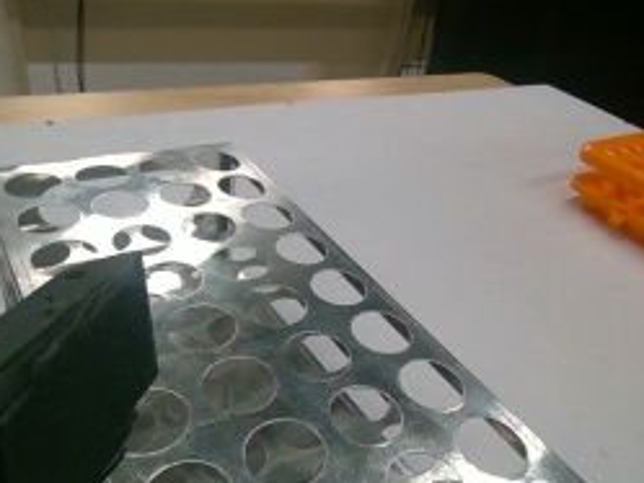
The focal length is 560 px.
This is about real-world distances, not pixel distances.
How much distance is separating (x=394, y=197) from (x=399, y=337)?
225mm

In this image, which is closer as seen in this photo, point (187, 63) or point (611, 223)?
point (611, 223)

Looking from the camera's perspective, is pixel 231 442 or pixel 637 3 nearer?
pixel 231 442

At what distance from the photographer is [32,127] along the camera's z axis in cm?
41.1

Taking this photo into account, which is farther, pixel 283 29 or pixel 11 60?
pixel 283 29

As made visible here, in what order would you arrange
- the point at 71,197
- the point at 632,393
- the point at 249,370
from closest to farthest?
the point at 249,370 → the point at 71,197 → the point at 632,393

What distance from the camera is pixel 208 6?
1.605 meters

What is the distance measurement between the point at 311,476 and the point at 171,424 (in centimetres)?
3.5

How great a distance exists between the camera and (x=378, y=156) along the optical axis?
0.459 meters

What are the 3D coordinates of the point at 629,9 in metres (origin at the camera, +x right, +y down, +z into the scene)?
(0.689, -0.522, 1.214)

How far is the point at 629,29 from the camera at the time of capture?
122.1cm

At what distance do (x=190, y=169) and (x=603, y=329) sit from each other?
24.0 cm

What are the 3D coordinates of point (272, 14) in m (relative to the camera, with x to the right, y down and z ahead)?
(-0.142, -0.677, 1.712)

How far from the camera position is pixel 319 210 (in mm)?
372

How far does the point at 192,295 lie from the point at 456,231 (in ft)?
0.797

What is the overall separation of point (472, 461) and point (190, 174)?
156 mm

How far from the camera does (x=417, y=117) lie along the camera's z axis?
1.808 ft

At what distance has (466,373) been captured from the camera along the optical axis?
16.0 cm

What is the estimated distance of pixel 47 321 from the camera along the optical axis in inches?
2.75

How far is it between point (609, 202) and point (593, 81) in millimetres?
1085

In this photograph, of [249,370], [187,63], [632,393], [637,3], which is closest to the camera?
[249,370]

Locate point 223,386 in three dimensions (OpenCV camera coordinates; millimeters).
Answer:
(-25, 37, 145)

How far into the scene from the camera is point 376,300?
0.183 metres
